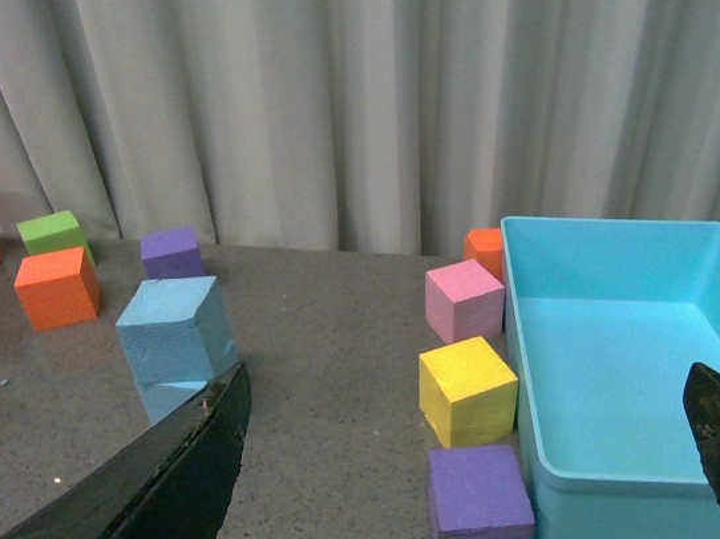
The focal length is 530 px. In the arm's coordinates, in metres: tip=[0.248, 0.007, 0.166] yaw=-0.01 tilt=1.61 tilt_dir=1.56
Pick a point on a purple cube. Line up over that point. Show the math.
Purple cube: at (482, 517)
Where the gripper would land: below the image
Error right in the image: about 0.028 m
Error up in the image: about 0.125 m
Image right, in the arm's axes = (cos(yaw), sin(yaw)) = (cos(-0.01), sin(-0.01)) = (1.000, -0.010)
Image up, in the arm's axes = (-sin(yaw), cos(yaw)) = (0.010, 1.000)
Move = error right * image right + error up * image up = 0.028 * (1.000, -0.010) + 0.125 * (0.010, 1.000) = (0.029, 0.125) m
New position = tip + move = (0.248, 0.007) + (0.029, 0.125) = (0.277, 0.132) m
Distance to move = sqrt(0.029^2 + 0.125^2) = 0.128 m
Lined up already (within 0.02 m)? 0.128 >= 0.02, so no
